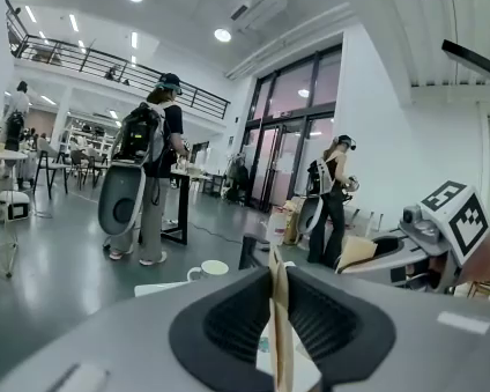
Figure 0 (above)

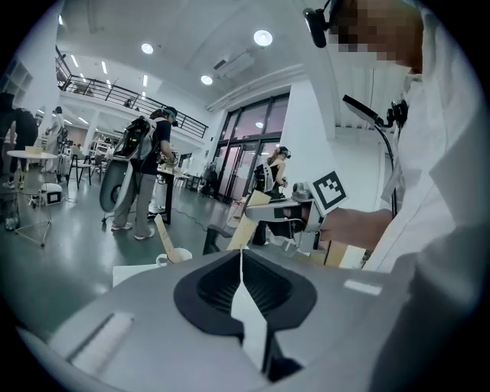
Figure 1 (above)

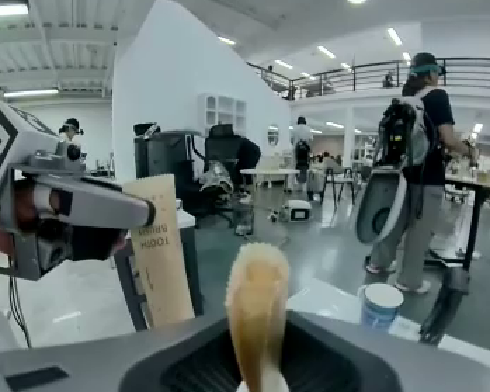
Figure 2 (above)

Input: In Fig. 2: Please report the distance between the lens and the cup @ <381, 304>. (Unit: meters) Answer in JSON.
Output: {"estimate_m": 0.31}
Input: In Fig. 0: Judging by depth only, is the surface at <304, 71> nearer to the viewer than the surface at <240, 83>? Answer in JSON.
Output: {"estimate": true}
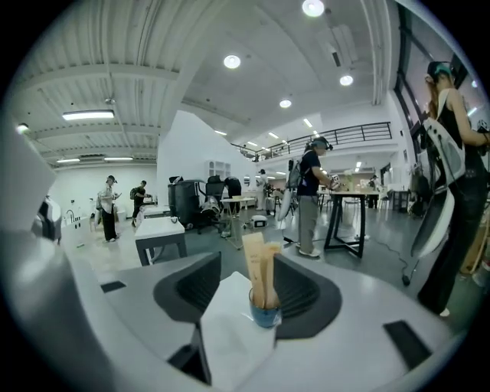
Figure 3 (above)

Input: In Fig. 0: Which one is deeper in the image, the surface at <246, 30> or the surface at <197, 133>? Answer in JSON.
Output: {"estimate": "surface at <197, 133>"}
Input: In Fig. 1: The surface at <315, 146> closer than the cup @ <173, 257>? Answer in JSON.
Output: {"estimate": false}
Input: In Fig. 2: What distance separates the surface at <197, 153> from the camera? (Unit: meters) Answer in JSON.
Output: {"estimate_m": 2.60}
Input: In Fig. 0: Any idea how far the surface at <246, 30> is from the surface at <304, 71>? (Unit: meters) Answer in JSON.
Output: {"estimate_m": 2.35}
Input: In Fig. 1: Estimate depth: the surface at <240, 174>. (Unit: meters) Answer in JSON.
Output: {"estimate_m": 4.26}
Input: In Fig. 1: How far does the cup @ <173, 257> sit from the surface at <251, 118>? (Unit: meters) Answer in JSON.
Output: {"estimate_m": 5.22}
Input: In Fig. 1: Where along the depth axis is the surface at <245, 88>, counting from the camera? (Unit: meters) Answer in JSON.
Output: {"estimate_m": 3.85}
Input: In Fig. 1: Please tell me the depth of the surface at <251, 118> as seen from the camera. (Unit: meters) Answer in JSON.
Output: {"estimate_m": 4.28}
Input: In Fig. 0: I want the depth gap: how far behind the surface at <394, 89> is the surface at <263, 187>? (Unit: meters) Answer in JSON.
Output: {"estimate_m": 3.21}
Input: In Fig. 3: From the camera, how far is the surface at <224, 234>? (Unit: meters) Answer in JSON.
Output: {"estimate_m": 1.98}
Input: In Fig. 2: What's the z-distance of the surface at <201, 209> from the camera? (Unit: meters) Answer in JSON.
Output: {"estimate_m": 2.51}
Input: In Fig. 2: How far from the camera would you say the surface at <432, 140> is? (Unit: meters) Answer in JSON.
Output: {"estimate_m": 0.86}
